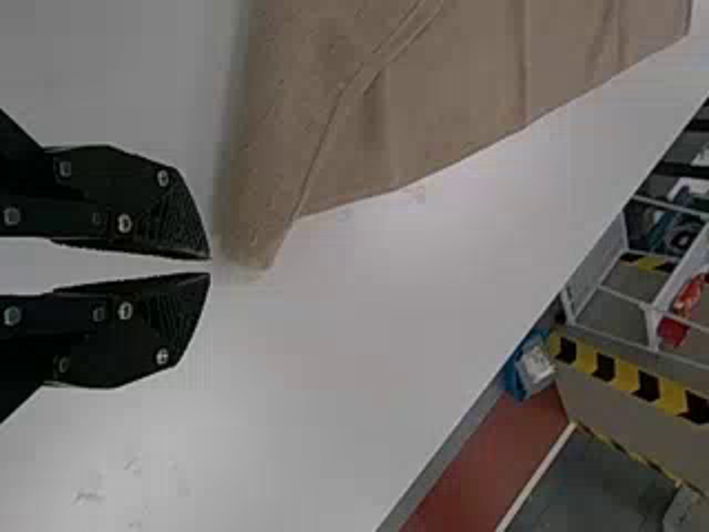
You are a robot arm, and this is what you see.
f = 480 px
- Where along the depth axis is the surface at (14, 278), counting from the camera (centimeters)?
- 27.2 centimeters or so.
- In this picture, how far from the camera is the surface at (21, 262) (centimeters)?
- Maybe 27.2 centimeters.
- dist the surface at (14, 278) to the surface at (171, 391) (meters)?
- My estimate is 0.127 meters.
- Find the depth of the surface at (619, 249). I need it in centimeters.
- Estimated at 243.1 centimeters.
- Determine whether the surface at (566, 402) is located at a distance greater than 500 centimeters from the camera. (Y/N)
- N
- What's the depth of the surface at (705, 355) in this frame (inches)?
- I'd estimate 78.2 inches.
